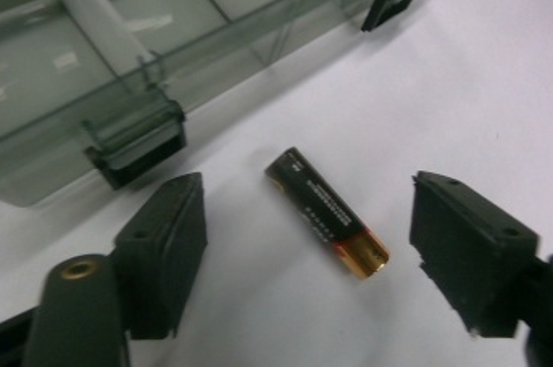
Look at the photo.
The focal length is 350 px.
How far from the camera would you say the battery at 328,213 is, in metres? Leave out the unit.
0.114
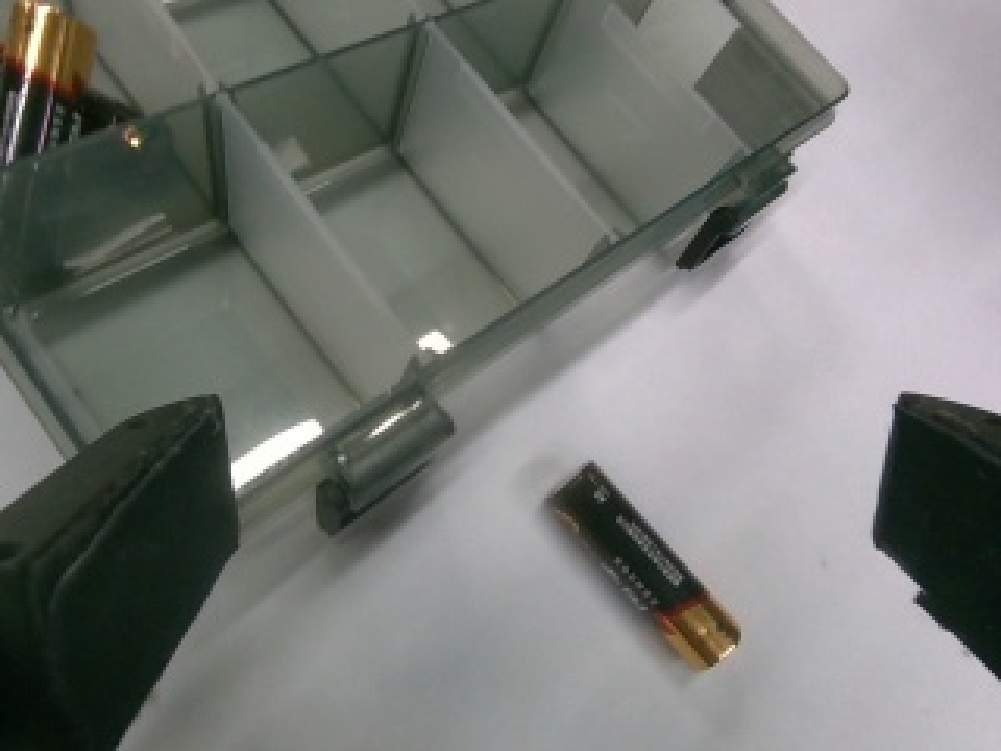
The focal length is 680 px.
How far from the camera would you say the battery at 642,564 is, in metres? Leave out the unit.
0.144
